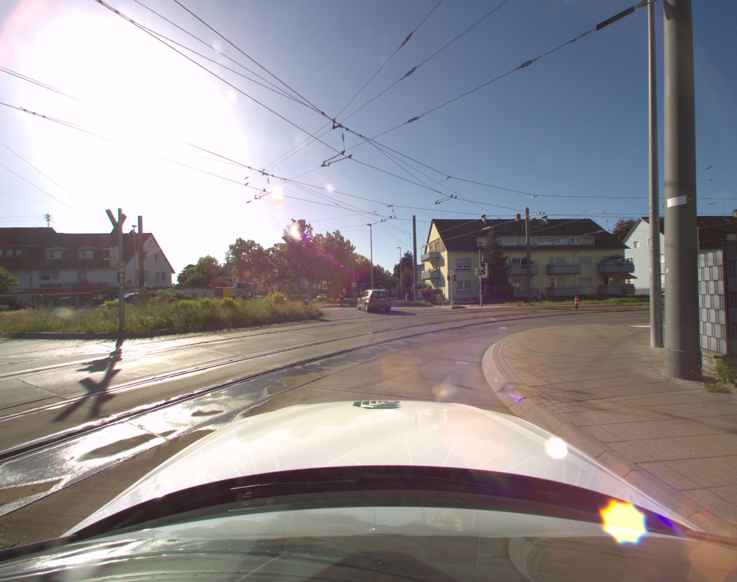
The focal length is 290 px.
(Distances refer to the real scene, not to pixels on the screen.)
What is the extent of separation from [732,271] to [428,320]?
10379 millimetres

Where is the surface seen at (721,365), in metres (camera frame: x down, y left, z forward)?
(0.98, -4.69, 3.72)

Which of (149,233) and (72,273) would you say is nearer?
(72,273)

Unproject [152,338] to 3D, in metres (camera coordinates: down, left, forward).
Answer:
(1.59, 7.24, 9.75)

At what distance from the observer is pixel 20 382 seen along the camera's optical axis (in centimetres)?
518

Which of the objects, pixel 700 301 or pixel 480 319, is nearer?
pixel 700 301

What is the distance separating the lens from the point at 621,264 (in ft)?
118

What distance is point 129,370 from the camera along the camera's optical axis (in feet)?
19.2

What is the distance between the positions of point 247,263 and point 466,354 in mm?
47724

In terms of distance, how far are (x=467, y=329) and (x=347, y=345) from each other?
5.05 metres

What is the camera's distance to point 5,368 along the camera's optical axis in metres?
6.35

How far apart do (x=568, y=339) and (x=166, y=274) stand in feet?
174

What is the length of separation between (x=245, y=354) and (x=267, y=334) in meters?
2.99

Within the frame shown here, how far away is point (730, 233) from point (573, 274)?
24.7 m

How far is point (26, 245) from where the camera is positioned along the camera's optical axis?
127 ft

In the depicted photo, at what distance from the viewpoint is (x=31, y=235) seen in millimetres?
40384

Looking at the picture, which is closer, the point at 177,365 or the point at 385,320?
the point at 177,365

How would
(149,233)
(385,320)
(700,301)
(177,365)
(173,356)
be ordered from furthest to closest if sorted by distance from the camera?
(149,233) > (385,320) > (173,356) > (177,365) > (700,301)

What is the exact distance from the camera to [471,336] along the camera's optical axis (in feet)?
29.9

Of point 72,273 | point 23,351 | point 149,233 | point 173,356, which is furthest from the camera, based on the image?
point 149,233

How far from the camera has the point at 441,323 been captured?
12.4 m

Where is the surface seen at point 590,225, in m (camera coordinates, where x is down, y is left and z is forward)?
(-9.34, -32.43, 41.23)

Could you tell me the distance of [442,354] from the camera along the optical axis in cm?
686
